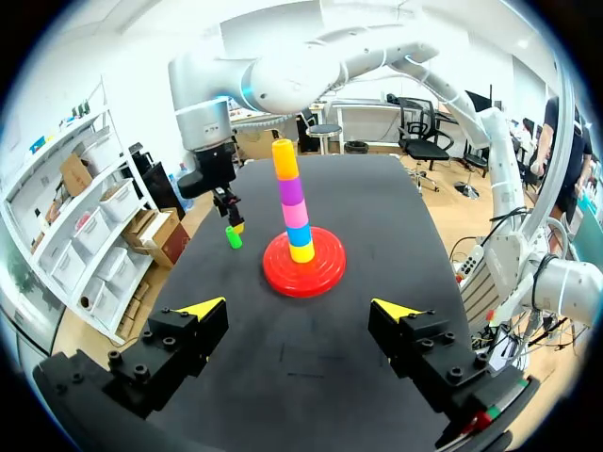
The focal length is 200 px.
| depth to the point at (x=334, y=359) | 27 cm |
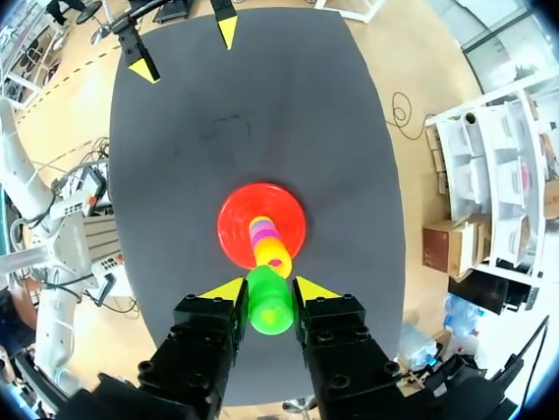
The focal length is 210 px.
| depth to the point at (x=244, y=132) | 39 cm |
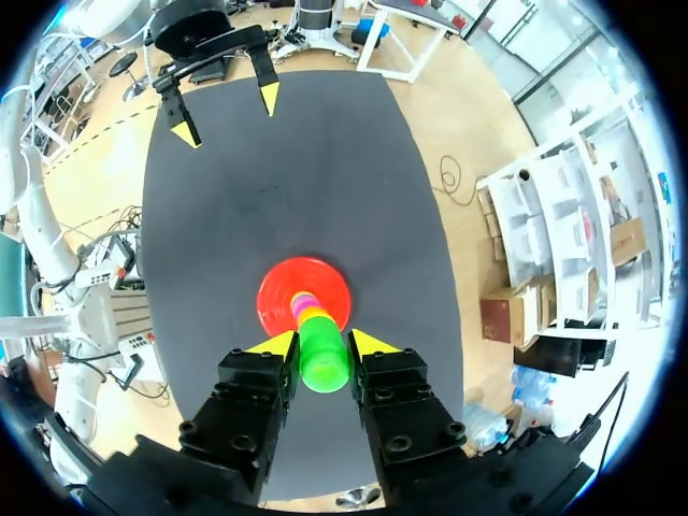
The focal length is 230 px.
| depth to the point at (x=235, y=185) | 42 cm |
